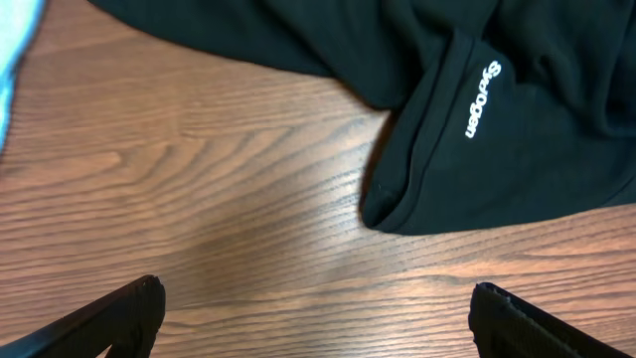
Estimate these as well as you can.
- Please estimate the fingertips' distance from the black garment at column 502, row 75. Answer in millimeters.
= 193
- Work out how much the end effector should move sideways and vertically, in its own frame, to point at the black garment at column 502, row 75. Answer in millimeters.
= 119 to the right, then 42 up
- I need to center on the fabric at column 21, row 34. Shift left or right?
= left
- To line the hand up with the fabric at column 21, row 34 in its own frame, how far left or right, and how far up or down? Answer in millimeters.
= 225 to the left, then 64 up
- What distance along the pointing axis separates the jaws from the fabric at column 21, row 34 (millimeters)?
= 195
